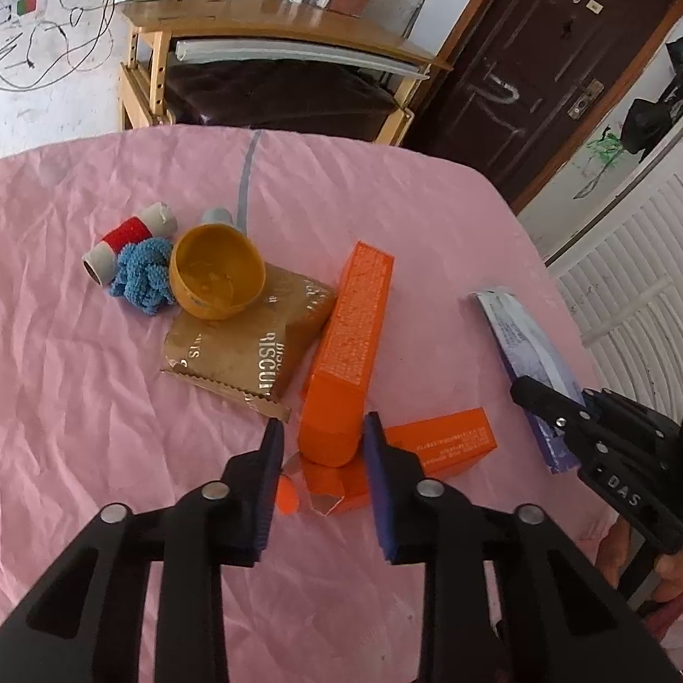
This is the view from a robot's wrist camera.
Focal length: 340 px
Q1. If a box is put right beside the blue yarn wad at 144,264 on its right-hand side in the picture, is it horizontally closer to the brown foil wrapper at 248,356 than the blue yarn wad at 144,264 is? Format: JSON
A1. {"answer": "yes"}

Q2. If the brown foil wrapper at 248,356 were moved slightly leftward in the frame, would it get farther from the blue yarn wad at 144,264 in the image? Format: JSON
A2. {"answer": "no"}

